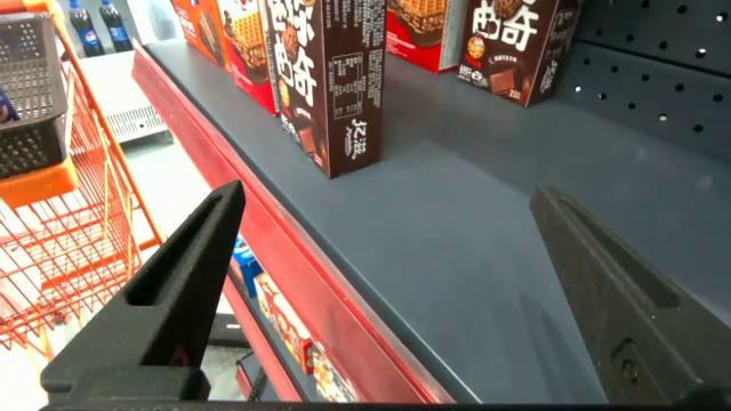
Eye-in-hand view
Where along the depth axis is the spot at pixel (62, 171), counting from the camera in millimeters? -> 529
The spot at pixel (61, 150): more than 340 mm from the lens or not? -> Yes
The spot at pixel (37, 190) — depth in millimeters? -> 525
The spot at pixel (29, 180) — depth in millimeters? -> 512
